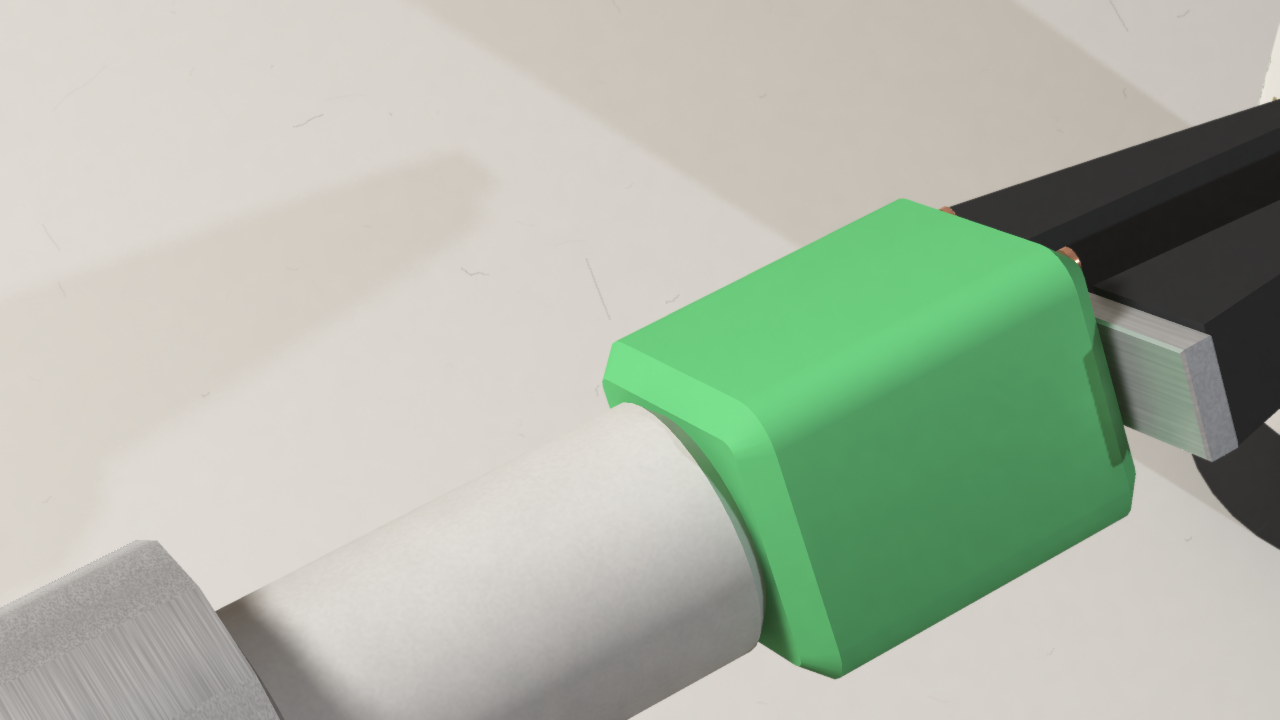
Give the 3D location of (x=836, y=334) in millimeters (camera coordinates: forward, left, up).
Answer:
(438, -29, 4)

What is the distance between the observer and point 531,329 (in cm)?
73.4

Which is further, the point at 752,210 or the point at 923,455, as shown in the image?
the point at 752,210

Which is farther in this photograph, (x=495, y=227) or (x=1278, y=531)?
(x=495, y=227)

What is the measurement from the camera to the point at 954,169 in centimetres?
76.5

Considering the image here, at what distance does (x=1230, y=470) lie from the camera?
2.273 feet

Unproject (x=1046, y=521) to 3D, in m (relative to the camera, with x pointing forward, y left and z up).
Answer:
(0.450, -0.062, -0.025)

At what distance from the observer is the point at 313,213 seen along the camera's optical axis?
2.479 ft

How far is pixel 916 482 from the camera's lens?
43.7 cm

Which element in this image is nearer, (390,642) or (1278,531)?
(390,642)

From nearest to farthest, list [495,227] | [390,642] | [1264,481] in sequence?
1. [390,642]
2. [1264,481]
3. [495,227]

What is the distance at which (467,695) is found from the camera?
1.364 feet

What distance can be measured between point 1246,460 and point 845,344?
0.27 m

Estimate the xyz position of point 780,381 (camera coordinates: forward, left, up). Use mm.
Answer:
(430, -21, -3)

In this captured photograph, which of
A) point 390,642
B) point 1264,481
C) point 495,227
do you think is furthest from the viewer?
point 495,227

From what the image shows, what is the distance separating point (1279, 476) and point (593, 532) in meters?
0.29

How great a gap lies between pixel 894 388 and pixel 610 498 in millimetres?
45

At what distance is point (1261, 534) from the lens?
2.285 ft

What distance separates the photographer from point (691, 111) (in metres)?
0.78

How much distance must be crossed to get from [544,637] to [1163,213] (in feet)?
0.47

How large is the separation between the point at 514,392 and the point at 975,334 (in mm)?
298

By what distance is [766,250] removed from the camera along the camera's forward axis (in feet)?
2.46

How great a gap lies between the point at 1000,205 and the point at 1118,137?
27.9 centimetres
